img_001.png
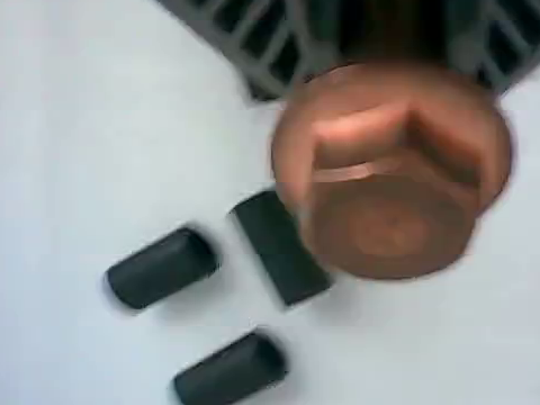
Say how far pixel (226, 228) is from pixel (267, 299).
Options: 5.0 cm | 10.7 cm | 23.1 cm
5.0 cm
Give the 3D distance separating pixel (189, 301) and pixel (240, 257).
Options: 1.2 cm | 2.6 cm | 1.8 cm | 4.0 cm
4.0 cm
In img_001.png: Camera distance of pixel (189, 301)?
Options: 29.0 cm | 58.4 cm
29.0 cm
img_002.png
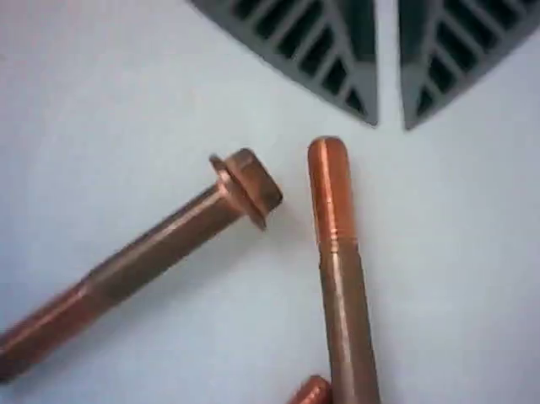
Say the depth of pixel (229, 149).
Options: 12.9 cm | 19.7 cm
19.7 cm
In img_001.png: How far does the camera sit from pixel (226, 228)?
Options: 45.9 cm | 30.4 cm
30.4 cm
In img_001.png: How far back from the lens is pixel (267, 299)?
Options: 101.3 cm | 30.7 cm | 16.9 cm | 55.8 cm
30.7 cm
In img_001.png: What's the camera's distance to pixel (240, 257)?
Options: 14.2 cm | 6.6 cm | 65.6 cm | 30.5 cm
30.5 cm
